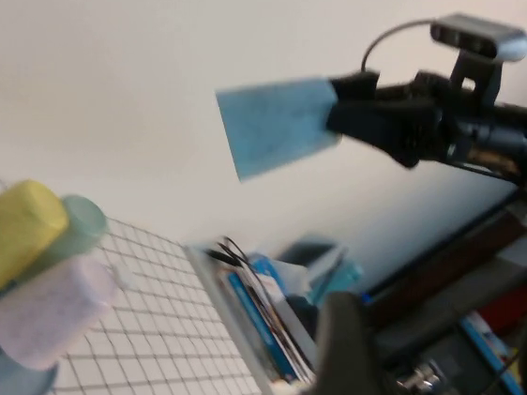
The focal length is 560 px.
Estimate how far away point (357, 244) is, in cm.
143.5
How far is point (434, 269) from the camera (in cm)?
195.7
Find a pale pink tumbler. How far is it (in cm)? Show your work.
Pixel: (44, 315)
Endpoints: (28, 282), (81, 335)
Span in the image = √((81 - 28)² + (335 - 282)²) = 75 px
Physical span ≈ 6.0 cm
Depth = focal length × physical span / span in the image = 560 × 6.0 / 75 = 44.8 cm
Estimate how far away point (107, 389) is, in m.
0.642
